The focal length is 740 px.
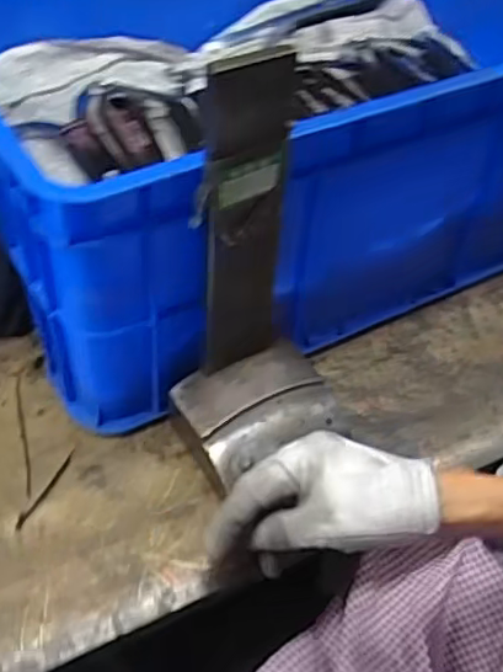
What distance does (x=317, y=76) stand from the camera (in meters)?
0.677

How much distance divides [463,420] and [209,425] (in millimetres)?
197

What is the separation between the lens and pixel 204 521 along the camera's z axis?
477 millimetres

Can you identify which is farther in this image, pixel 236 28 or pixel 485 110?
pixel 236 28

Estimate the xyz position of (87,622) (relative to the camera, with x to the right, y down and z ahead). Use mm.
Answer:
(-95, 167, 425)

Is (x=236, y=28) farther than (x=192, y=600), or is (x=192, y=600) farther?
(x=236, y=28)

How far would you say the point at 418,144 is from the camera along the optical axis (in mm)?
500

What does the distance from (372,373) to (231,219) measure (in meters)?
0.218

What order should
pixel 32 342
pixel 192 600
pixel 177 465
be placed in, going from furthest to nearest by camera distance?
pixel 32 342
pixel 177 465
pixel 192 600

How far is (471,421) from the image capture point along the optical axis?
553mm

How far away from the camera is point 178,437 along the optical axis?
1.711ft

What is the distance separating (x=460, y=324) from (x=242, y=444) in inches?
9.75

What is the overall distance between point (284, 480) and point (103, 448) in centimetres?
15.6

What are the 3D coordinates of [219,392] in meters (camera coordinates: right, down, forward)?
(-0.021, 0.037, 0.492)

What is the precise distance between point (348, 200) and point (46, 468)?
0.890ft

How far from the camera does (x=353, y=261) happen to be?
1.823ft

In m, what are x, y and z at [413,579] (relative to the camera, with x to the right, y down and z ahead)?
(0.119, 0.179, 0.548)

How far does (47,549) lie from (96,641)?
0.068 m

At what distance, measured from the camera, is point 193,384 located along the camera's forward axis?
0.501 metres

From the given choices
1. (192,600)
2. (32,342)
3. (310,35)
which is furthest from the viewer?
(310,35)

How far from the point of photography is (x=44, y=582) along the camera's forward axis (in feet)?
1.441

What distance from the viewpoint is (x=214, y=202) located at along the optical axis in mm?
403

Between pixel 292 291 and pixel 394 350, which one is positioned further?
pixel 394 350
